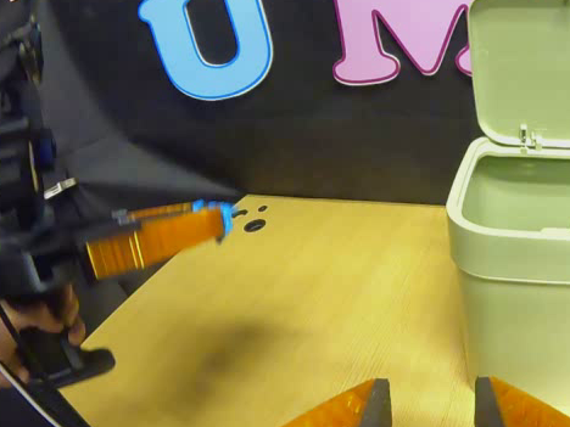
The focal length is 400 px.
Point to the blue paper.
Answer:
[218, 206]

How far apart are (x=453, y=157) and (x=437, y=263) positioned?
217mm

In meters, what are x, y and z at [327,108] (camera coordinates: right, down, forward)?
(0.068, -0.214, 0.700)

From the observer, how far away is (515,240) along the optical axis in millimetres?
225

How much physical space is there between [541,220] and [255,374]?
442 millimetres

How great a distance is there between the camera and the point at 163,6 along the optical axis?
67.4 centimetres

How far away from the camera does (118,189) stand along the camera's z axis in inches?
42.09

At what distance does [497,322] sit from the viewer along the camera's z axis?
27.1 cm

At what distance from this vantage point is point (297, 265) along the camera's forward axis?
2.366 feet

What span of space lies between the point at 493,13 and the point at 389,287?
0.460 meters

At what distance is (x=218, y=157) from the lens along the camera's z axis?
95.7cm

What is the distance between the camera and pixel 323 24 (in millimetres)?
575

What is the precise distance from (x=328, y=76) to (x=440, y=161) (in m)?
0.266

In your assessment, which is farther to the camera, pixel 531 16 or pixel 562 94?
pixel 562 94

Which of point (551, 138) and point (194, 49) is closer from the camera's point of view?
point (551, 138)

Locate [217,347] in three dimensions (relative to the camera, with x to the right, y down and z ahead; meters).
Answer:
(-0.117, 0.223, 0.574)

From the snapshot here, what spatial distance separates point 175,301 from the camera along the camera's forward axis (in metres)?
0.720

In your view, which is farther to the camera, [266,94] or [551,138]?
[266,94]
